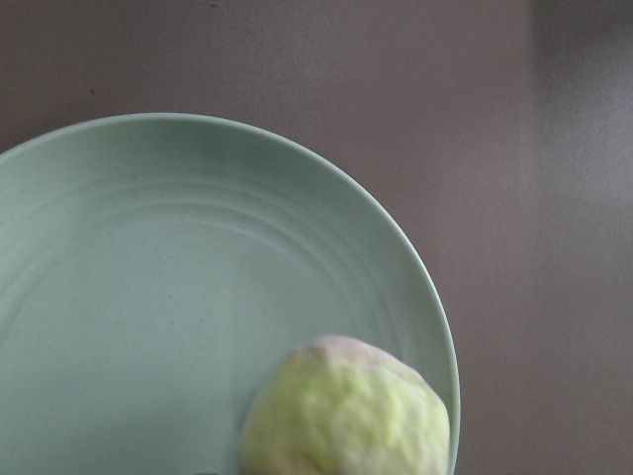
In terms of distance from the camera, does the surface at (181, 365) exceed the surface at (587, 288)? -> No.
I want to know how far the surface at (369, 323) is from the camera. I need it in inches. -> 8.0 in.
Q: distance between the surface at (289, 179) and the surface at (215, 198)? I need it in inches. -> 1.3 in.
Taking the surface at (289, 179) as the reference, how far behind it is the surface at (355, 52) in depth? I need it in inches. -> 1.3 in.
How far is it from the surface at (330, 67) over to the surface at (181, 365)? I need it in inches. -> 6.1 in.
Report the depth value at the surface at (330, 67). I need it in inches. -> 8.9 in.
What is the depth value of the surface at (215, 198)? I need it in inches. -> 7.9 in.
Tell me the distance between the surface at (587, 288) and the surface at (369, 323). I need it in inches. -> 4.8 in.
